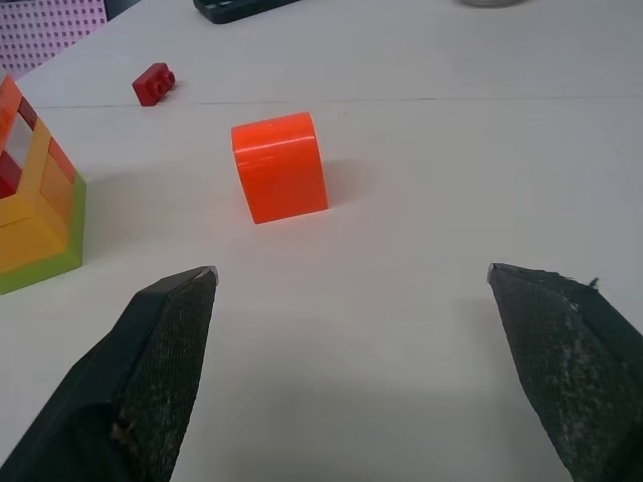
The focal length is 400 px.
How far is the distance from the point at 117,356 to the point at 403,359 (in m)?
0.074

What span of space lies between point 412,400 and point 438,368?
0.011 meters

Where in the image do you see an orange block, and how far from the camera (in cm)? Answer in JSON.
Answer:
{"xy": [279, 166], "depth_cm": 15.5}

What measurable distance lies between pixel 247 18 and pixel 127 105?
16.6 cm

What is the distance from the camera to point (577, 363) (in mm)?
67

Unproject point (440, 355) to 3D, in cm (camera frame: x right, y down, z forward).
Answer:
(3.2, 3.1, 10.7)

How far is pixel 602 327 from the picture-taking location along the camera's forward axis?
2.52 inches

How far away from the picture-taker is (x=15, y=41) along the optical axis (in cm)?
72.6

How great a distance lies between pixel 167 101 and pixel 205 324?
0.217 metres

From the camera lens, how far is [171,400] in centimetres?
7.2

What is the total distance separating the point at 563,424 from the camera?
71mm

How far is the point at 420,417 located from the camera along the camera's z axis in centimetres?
9.8

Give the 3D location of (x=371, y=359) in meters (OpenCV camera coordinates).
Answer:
(0.014, 0.033, 0.110)

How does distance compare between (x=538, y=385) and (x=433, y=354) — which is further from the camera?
(x=433, y=354)

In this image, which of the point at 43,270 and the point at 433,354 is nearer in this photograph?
the point at 433,354

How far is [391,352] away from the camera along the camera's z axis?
0.366ft

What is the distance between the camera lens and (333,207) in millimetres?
163

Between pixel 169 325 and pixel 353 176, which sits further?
pixel 353 176
